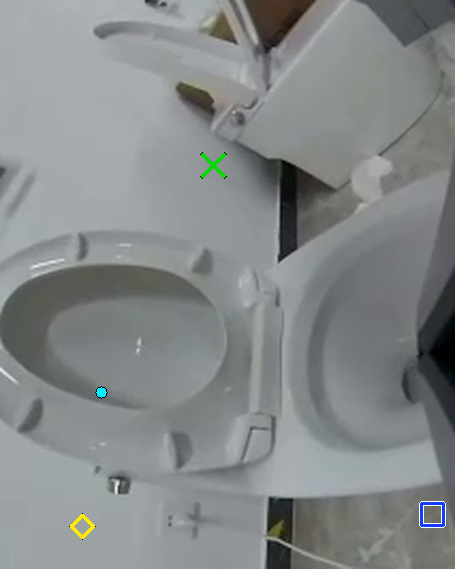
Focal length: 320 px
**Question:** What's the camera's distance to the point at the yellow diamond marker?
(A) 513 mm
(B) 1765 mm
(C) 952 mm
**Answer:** A

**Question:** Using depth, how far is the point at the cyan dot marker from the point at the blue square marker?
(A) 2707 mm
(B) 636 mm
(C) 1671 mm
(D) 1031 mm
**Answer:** B

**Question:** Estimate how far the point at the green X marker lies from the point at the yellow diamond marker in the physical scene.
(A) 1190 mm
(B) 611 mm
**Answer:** A

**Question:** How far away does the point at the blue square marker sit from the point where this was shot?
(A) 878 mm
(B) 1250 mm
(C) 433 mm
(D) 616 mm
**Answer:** C

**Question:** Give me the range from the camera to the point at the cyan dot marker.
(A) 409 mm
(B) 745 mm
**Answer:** A

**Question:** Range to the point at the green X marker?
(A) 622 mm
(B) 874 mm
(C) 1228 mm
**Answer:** C

